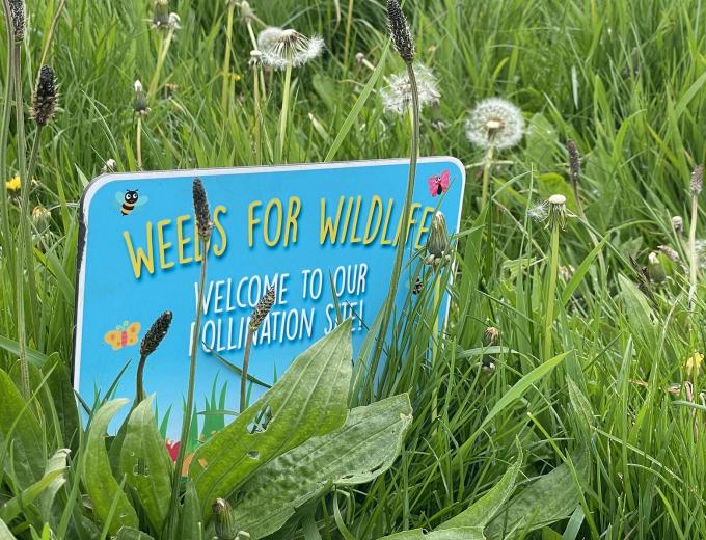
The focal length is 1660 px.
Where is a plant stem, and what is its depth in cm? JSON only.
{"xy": [23, 218], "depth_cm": 93.8}
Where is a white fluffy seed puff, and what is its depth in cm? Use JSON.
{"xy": [288, 48], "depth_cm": 127.3}
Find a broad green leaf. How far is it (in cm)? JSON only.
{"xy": [284, 424], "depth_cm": 96.6}
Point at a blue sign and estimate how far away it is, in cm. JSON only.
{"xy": [239, 267], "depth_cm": 104.7}
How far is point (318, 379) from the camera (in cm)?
96.6
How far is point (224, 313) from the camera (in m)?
1.041
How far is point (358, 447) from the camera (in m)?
0.994
